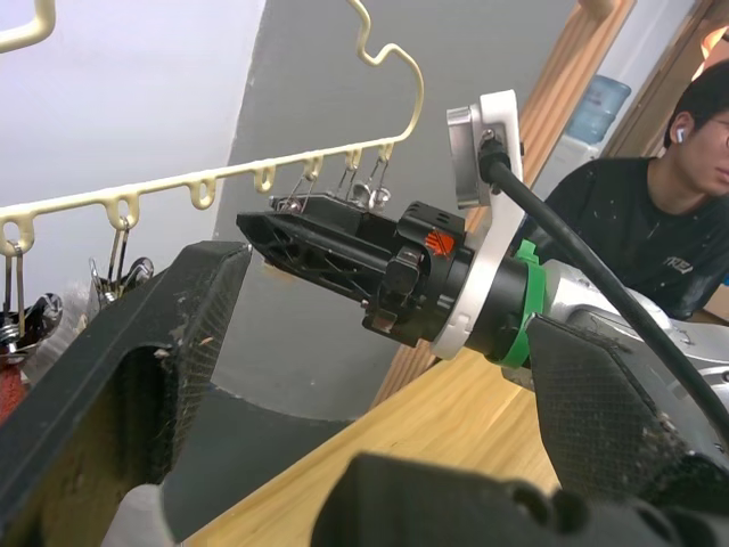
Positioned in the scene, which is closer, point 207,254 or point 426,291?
point 207,254

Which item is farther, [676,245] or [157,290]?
[676,245]

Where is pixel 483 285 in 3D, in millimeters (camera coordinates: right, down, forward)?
(48, 5, 181)

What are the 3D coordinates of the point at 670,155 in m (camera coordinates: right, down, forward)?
(0.615, -0.237, 0.886)

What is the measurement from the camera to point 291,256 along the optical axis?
18.9 cm

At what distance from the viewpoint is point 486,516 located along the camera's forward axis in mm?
46

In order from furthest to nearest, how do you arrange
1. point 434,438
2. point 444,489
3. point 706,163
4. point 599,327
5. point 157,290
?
point 706,163 → point 434,438 → point 599,327 → point 157,290 → point 444,489

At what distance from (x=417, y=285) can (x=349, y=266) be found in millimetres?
29

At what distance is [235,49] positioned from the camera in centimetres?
91.5

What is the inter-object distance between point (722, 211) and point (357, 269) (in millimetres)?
1018

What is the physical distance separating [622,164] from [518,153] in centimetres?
92.1

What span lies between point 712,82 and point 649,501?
3.440ft

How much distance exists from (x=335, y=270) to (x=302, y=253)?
0.015 m

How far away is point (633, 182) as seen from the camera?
92.1 cm

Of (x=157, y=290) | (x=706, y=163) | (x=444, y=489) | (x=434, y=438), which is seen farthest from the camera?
(x=706, y=163)

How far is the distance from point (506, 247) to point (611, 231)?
0.891 metres

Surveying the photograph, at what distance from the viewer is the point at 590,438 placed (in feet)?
0.259

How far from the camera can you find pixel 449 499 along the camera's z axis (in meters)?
0.047

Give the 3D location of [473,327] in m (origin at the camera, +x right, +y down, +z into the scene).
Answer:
(0.045, 0.023, 0.187)

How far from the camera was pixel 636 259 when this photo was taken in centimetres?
93.2

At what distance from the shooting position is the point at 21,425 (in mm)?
57

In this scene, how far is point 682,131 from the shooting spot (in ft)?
2.832
